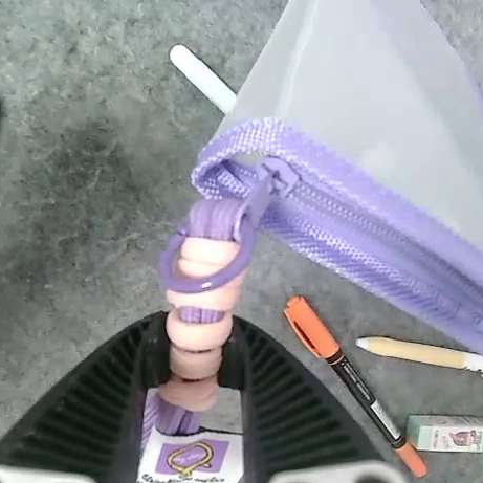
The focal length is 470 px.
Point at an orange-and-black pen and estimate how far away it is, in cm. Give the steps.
Position in the image: (306, 324)
Edges: (288, 301), (422, 475)
Span in pixels = √((422 - 288)² + (475 - 301)²) = 220 px
Real span ≈ 13.9 cm
Depth = focal length · real span / span in pixels = 470 · 13.9 / 220 = 29.7 cm
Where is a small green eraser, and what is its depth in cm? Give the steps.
Position in the image: (441, 434)
Edges: (457, 452), (458, 416)
Span in pixels = √((458 - 457)² + (452 - 416)²) = 36 px
Real span ≈ 2.1 cm
Depth = focal length · real span / span in pixels = 470 · 2.1 / 36 = 27.4 cm
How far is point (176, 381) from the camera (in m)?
0.12
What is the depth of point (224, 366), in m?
0.12
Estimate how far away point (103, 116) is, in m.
0.27
